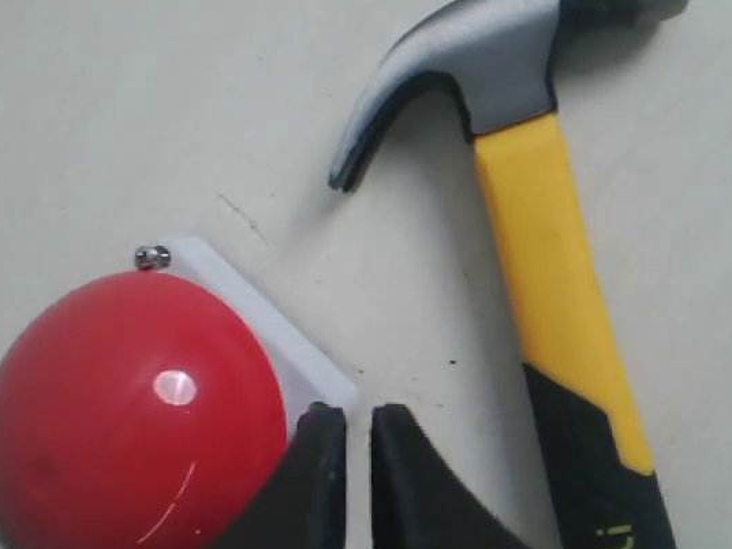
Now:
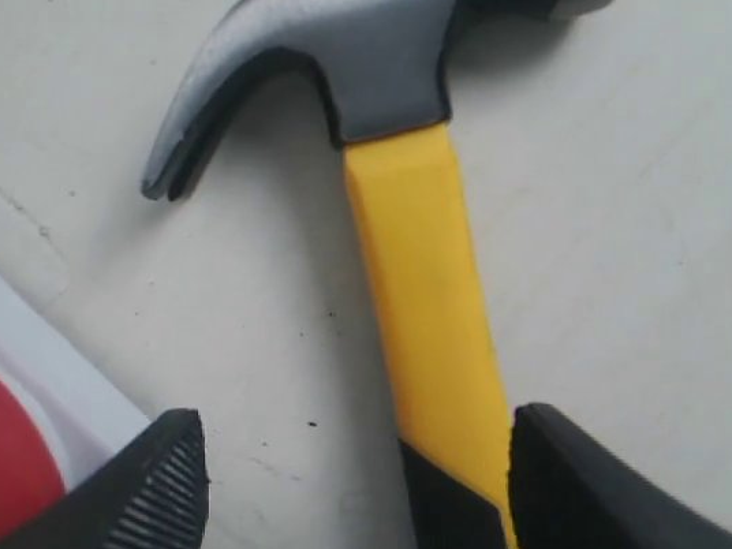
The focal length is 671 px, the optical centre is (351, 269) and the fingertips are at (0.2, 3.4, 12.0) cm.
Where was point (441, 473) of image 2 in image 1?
[558, 386]
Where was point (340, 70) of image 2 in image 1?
[471, 82]
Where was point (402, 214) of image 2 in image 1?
[520, 185]
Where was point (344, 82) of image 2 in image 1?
[474, 90]
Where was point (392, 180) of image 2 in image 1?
[512, 160]
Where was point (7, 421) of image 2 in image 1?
[243, 347]
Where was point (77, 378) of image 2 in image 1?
[282, 329]
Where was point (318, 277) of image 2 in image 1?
[455, 245]
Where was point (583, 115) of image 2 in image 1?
[671, 99]
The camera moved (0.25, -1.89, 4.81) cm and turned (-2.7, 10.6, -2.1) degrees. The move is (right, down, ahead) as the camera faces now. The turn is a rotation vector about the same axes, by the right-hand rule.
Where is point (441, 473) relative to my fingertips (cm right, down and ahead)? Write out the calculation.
Match in image 1: (558, 386)
Lens distortion: small
Without the rotation = (558, 386) rotated by (2.7, -10.6, 2.1) degrees = (423, 355)
Parallax in y = 355 - 473 = -118 px
Pixels from centre = 355 - 269 = 86 px
Depth = (focal length * move down - pixels from centre * move ahead) / parallax = (671 * (-1.89) - 86 * 4.81) / (-118) = (-1268.19 - 413.66) / (-118) = -1681.85 / (-118) = 14.3 cm
Right of the camera = (x - centre x) * depth / focal length = (441 - 351) * 14.3 / 671 = 1.9 cm
Down from the camera = (y - centre y) * depth / focal length = (473 - 269) * 14.3 / 671 = 4.3 cm
Offset = (right, down, depth) - fingertips = (1.9, 4.3, 14.3) - (0.2, 3.4, 12.0) = (1.7, 0.9, 2.3) cm
Between the fingers? no
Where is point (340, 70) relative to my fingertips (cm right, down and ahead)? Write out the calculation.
Match in image 1: (471, 82)
Lens distortion: small
Without the rotation = (471, 82) rotated by (2.7, -10.6, 2.1) degrees = (354, 53)
Parallax in y = 53 - 70 = -17 px
Pixels from centre = 53 - 269 = -216 px
Depth = (focal length * move down - pixels from centre * move ahead) / parallax = (671 * (-1.89) - (-216) * 4.81) / (-17) = (-1268.19 - (-1038.96)) / (-17) = -229.23 / (-17) = 13.5 cm
Right of the camera = (x - centre x) * depth / focal length = (340 - 351) * 13.5 / 671 = -0.2 cm
Down from the camera = (y - centre y) * depth / focal length = (70 - 269) * 13.5 / 671 = -4.0 cm
Offset = (right, down, depth) - fingertips = (-0.2, -4.0, 13.5) - (0.2, 3.4, 12.0) = (-0.4, -7.4, 1.5) cm
Between the fingers? no
